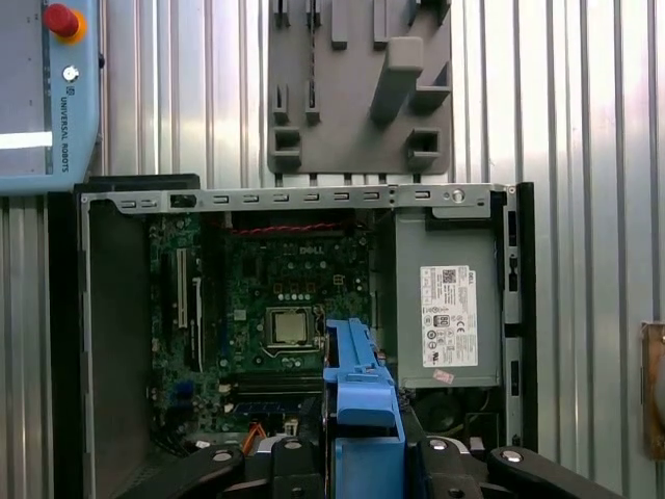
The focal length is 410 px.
Along the camera's viewing axis, the grey power-supply box seen at (442, 313) is 31.7 centimeters out.
The point at (84, 378) lies at roughly 30.5 centimeters from the camera.
The difference in camera distance, the point at (49, 59) minus the point at (503, 373), is 12.0 centimeters.
From the look of it, the point at (626, 64) is 47.4 centimeters from the camera.
The z-distance from the camera to the point at (263, 87) is 47.0 centimeters.
Between the point at (626, 64) and the grey power-supply box seen at (442, 313), the distance is 40.3 centimeters.
Looking through the camera, the point at (23, 247) is about 47.3 centimeters away.
